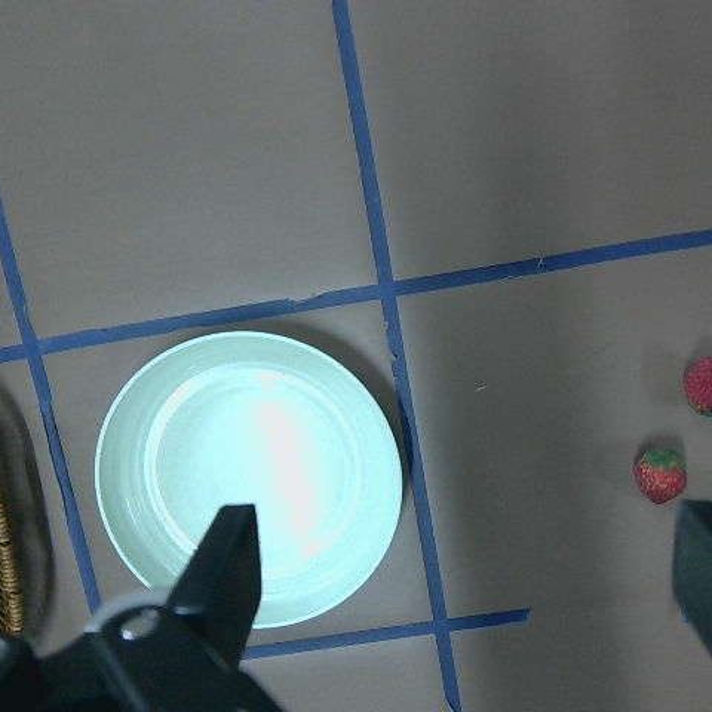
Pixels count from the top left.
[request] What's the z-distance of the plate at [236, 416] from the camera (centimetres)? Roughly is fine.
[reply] 46 centimetres.
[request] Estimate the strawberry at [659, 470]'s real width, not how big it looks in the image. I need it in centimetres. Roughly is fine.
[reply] 3 centimetres.
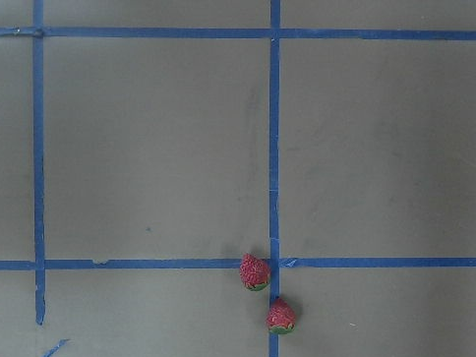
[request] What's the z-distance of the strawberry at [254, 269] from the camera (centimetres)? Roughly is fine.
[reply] 45 centimetres.
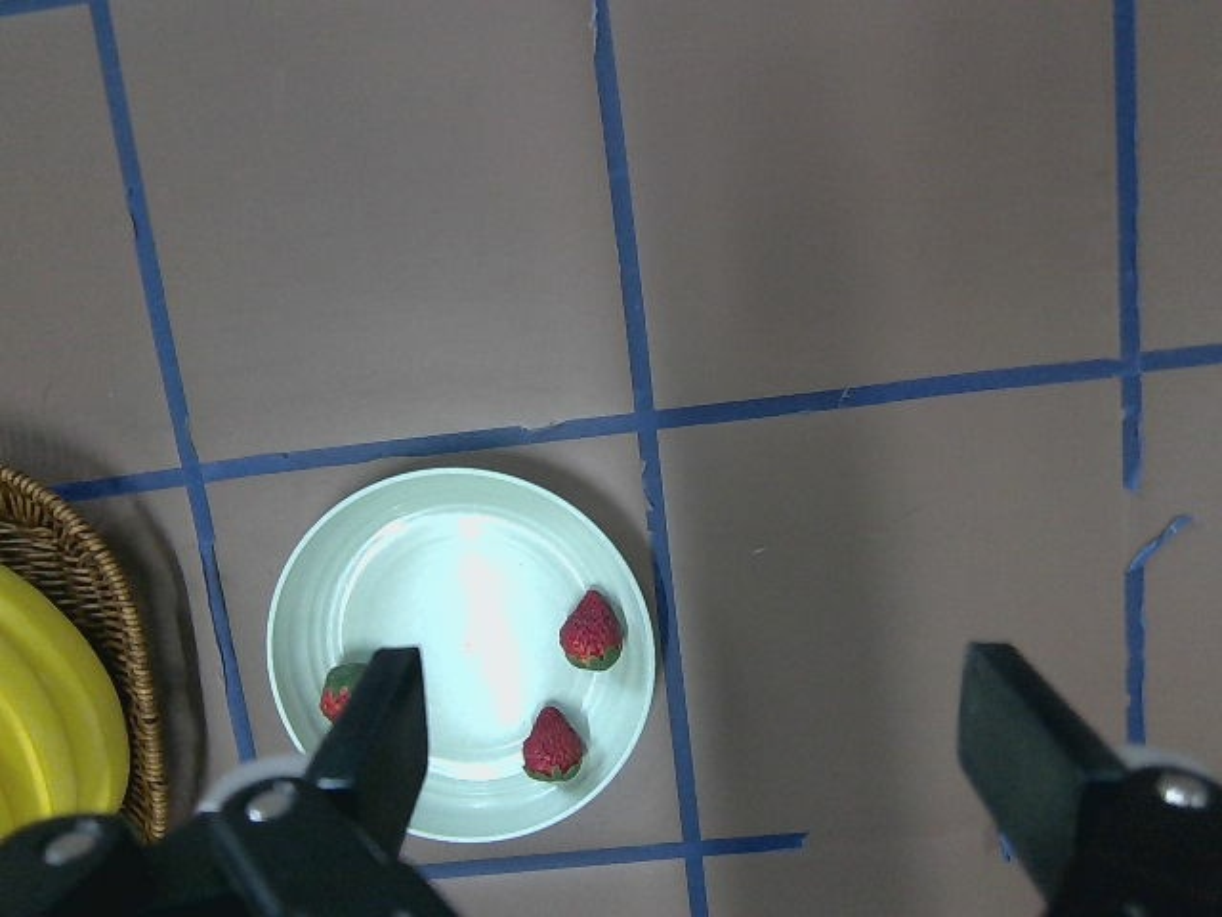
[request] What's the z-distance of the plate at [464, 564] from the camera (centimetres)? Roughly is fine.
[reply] 46 centimetres.
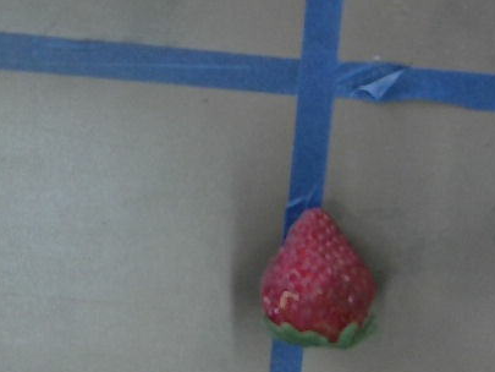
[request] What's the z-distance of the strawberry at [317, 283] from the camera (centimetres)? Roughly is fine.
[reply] 14 centimetres.
